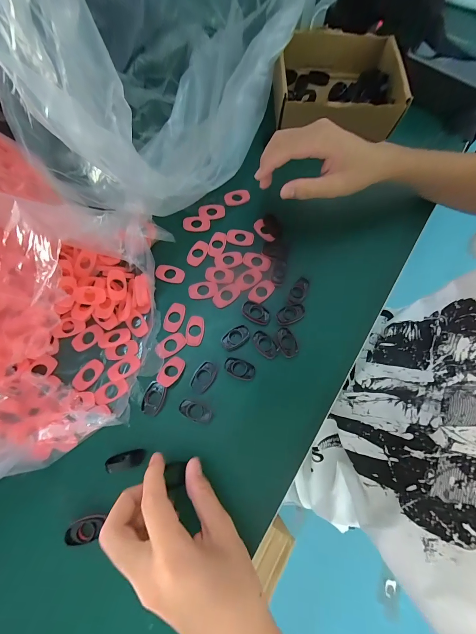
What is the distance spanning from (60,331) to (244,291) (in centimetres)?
20.0

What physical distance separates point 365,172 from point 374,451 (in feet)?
1.075

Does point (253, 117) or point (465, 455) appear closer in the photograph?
point (465, 455)

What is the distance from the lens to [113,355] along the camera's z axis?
0.281 m

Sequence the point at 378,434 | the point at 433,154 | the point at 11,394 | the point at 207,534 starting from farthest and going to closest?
1. the point at 378,434
2. the point at 433,154
3. the point at 11,394
4. the point at 207,534

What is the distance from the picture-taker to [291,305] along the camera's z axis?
0.302m

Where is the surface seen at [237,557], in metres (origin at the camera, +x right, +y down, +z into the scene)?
(0.000, 0.165, 0.185)

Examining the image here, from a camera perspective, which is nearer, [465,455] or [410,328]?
[465,455]

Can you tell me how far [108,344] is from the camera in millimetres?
280

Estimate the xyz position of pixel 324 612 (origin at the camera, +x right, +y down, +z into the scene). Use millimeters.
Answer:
(180, 612, 558)

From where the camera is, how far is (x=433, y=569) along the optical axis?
0.239 metres

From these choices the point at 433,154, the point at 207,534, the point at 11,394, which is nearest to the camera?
the point at 207,534

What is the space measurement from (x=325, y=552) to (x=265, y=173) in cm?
79.3

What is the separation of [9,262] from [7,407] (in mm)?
141

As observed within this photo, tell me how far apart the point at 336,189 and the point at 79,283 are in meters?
0.289

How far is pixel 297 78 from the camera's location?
1.377ft

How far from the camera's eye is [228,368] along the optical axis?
276 millimetres

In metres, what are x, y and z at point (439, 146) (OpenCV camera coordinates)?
(0.304, -0.258, 0.407)

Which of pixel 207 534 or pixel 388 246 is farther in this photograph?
pixel 388 246

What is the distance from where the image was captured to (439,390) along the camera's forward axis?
0.326 meters

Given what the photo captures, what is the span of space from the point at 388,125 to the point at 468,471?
0.433 m

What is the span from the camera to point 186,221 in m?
0.334

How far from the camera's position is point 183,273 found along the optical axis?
31.3 centimetres
